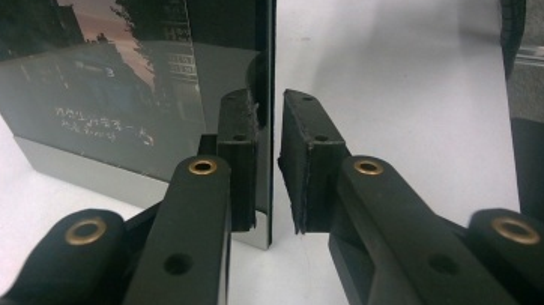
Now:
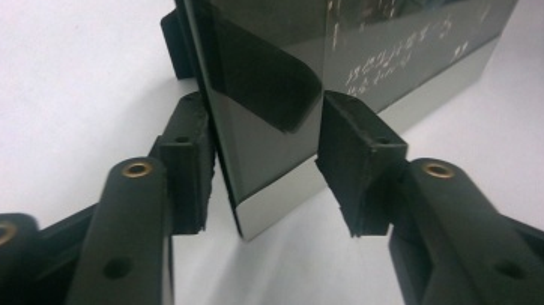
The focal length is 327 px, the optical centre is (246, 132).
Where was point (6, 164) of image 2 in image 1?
out of view
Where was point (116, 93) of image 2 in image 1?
[0, 170]
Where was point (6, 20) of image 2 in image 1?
out of view
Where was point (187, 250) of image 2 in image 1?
hidden
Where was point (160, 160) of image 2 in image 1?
on the gripper
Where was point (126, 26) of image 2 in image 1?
hidden
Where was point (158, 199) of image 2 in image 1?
on the gripper
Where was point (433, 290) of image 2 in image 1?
on the gripper
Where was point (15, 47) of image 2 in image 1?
out of view
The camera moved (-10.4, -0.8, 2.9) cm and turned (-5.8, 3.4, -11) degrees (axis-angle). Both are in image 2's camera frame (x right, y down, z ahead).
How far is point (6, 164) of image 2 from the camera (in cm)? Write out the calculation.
Same point in image 1: out of view, so can't triangulate
Depth ≈ 14.9 cm
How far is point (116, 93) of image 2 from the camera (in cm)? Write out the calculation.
Same point in image 1: (0, 170)
Lens distortion: small
With the camera's turn undone = (0, 170) rotated by (5.8, -3.4, 11) degrees = (-32, 86)
Shift in x = -32 − 116 = -148 px
Pixels from centre = -32 − 246 = -278 px
Depth = (focal length × move right − pixels from centre × move ahead) ÷ shift = (327 × (-10.4) − (-278) × 2.9) ÷ (-148) = (-3400.8 − (-806.2)) ÷ (-148) = -2594.6 ÷ (-148) = 17.5 cm
